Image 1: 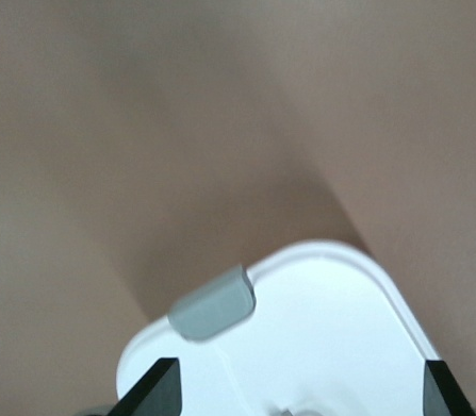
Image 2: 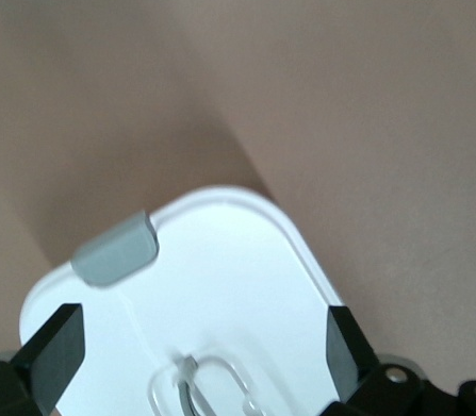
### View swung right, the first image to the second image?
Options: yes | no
yes

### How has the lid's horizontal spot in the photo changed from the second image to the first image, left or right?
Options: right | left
right

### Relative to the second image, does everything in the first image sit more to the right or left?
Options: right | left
right

